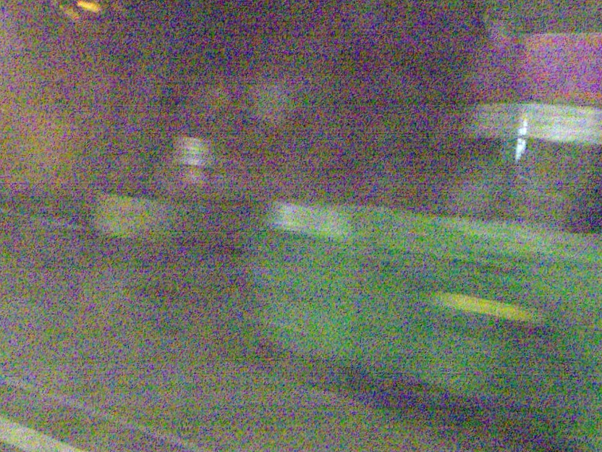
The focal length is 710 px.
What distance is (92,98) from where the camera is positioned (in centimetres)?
2627

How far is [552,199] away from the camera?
705 cm

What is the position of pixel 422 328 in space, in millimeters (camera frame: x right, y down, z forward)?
(880, 711, 5236)

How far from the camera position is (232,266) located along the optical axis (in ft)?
45.5

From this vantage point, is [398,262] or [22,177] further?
[22,177]

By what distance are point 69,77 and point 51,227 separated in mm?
10109

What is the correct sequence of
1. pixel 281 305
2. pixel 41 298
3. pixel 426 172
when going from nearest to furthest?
pixel 281 305 < pixel 41 298 < pixel 426 172

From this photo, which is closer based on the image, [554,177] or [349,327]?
[349,327]

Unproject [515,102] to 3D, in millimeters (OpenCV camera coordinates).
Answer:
(1924, -1070, 6399)

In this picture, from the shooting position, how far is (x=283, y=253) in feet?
19.0

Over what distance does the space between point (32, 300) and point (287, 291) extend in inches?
155

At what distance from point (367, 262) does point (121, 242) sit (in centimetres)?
1189

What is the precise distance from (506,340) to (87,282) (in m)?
6.69

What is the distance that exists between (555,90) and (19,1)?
22902 mm

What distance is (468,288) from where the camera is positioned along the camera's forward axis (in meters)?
4.99

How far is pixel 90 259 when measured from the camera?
491 inches

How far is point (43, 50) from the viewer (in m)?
22.3

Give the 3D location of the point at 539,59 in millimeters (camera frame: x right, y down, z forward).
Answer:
(2117, -1420, 6319)

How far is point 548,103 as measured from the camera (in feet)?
22.9

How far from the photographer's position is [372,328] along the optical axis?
217 inches

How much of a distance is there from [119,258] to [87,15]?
51.2 feet

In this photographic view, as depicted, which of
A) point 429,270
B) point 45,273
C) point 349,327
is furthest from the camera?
point 45,273

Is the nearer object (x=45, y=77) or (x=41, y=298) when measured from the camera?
(x=41, y=298)
